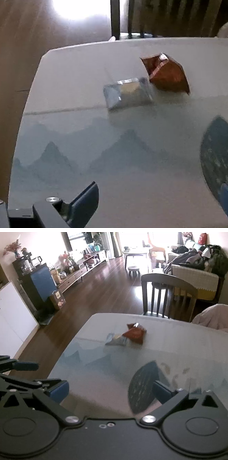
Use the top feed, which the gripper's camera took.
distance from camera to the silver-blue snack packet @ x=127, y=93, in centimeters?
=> 46.1 cm
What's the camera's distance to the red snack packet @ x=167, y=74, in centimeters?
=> 43.9 cm
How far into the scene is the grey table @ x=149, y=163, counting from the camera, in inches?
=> 15.6 in
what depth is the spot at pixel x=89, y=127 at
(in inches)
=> 17.3 in
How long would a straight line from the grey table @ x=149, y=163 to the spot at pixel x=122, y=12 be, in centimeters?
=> 184.2 cm
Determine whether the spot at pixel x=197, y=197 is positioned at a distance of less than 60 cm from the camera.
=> yes
